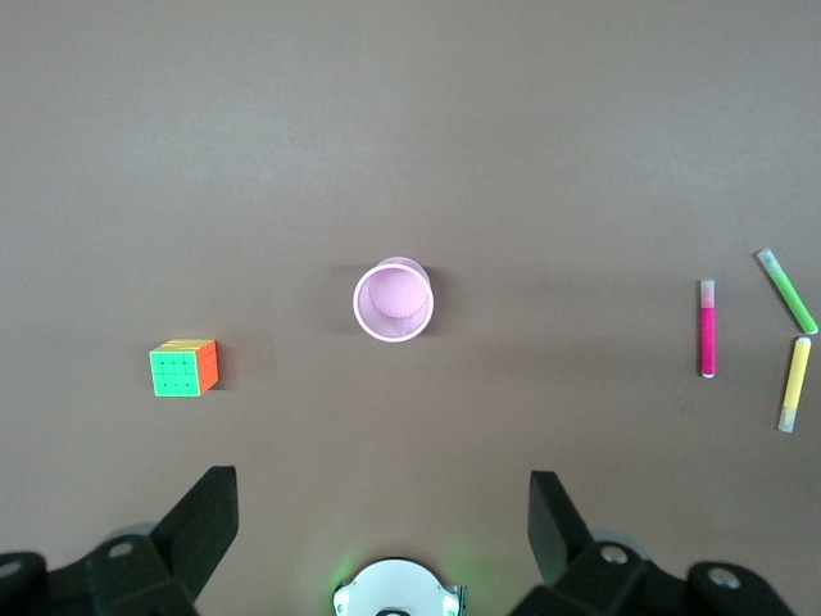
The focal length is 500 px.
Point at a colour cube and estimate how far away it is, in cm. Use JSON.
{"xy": [184, 365], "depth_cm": 62.9}
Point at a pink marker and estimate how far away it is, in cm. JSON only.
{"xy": [708, 285], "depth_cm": 64.0}
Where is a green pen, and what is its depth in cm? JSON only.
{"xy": [767, 259], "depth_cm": 62.8}
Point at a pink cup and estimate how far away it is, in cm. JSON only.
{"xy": [391, 295], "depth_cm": 65.0}
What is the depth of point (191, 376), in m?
0.633
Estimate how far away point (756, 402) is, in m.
0.673
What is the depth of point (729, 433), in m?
0.683
